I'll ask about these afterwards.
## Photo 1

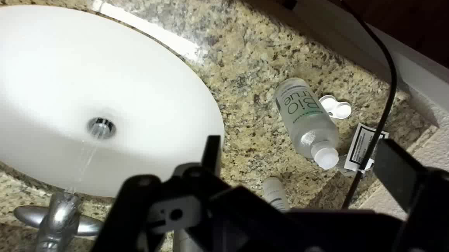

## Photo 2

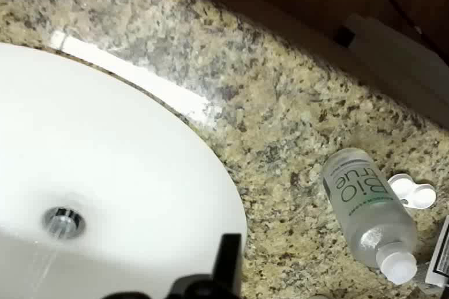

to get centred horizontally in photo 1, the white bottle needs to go left.
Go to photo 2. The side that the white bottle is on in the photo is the right.
